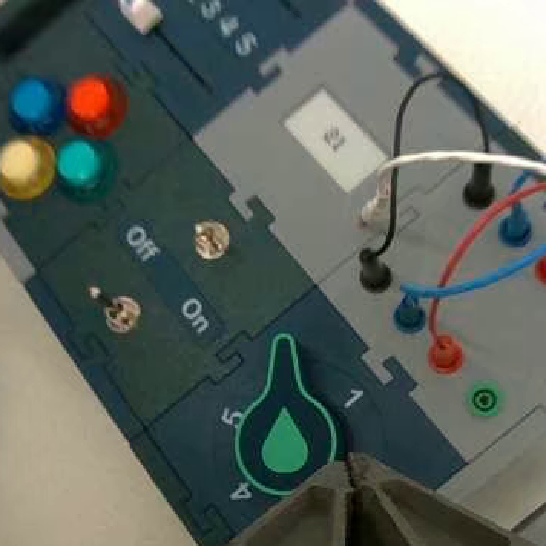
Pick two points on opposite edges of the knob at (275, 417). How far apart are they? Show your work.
Real span ~ 3.6 cm
Endpoints: (234, 438), (314, 399)
Span in the image = sqrt((314 - 234)**2 + (438 - 399)**2) = 89 px
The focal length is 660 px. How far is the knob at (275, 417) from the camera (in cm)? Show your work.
Distance from the camera = focal length * real span / span in the image = 660 * 3.6 / 89 = 26.7 cm
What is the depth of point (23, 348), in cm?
41.1
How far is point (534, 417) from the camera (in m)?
0.259
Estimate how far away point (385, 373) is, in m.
0.275
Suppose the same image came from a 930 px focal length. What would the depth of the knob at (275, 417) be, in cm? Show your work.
Distance from the camera = focal length * real span / span in the image = 930 * 3.6 / 89 = 37.6 cm
